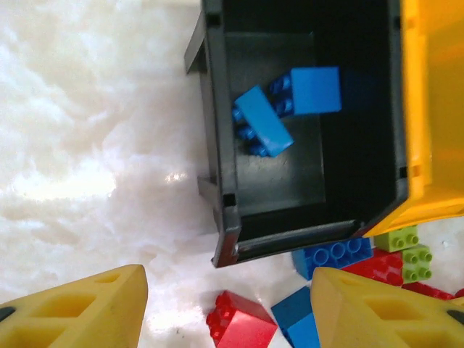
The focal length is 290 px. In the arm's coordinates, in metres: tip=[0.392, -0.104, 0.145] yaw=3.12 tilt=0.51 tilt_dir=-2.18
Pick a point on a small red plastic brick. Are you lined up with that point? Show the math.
Small red plastic brick: at (239, 322)
Going straight down, the gripper lands at: (178, 214)
Offset right in the picture ≈ 0.040 m
Offset up in the picture ≈ -0.075 m
Picture right, in the arm's axes = (cos(yaw), sin(yaw)) = (cos(3.12), sin(3.12)) = (-1.000, 0.022)
Picture up, in the arm's axes = (-sin(yaw), cos(yaw)) = (-0.022, -1.000)
Move = offset right × picture right + offset up × picture up = 0.040 × (-1.000, 0.022) + (-0.075) × (-0.022, -1.000) = (-0.038, 0.076) m
Target = tip + move = (0.392, -0.104) + (-0.038, 0.076) = (0.354, -0.028) m
Distance to move = √((-0.038)² + 0.076²) = 0.085 m
Lined up (within 0.02 m)? 0.085 ≥ 0.02, so no
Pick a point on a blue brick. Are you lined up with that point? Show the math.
Blue brick: at (270, 138)
Going straight down, the gripper lands at: (178, 214)
Offset right in the picture ≈ 0.058 m
Offset up in the picture ≈ 0.057 m
Picture right, in the arm's axes = (cos(yaw), sin(yaw)) = (cos(3.12), sin(3.12)) = (-1.000, 0.022)
Picture up, in the arm's axes = (-sin(yaw), cos(yaw)) = (-0.022, -1.000)
Move = offset right × picture right + offset up × picture up = 0.058 × (-1.000, 0.022) + 0.057 × (-0.022, -1.000) = (-0.059, -0.056) m
Target = tip + move = (0.392, -0.104) + (-0.059, -0.056) = (0.333, -0.160) m
Distance to move = √((-0.059)² + (-0.056)²) = 0.081 m
Lined up (within 0.02 m)? 0.081 ≥ 0.02, so no
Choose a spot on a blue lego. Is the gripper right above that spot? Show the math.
Blue lego: at (338, 255)
Going straight down, the gripper lands at: (178, 214)
Offset right in the picture ≈ 0.128 m
Offset up in the picture ≈ -0.035 m
Picture right, in the arm's axes = (cos(yaw), sin(yaw)) = (cos(3.12), sin(3.12)) = (-1.000, 0.022)
Picture up, in the arm's axes = (-sin(yaw), cos(yaw)) = (-0.022, -1.000)
Move = offset right × picture right + offset up × picture up = 0.128 × (-1.000, 0.022) + (-0.035) × (-0.022, -1.000) = (-0.127, 0.038) m
Target = tip + move = (0.392, -0.104) + (-0.127, 0.038) = (0.265, -0.066) m
Distance to move = √((-0.127)² + 0.038²) = 0.133 m
Lined up (within 0.02 m)? 0.133 ≥ 0.02, so no
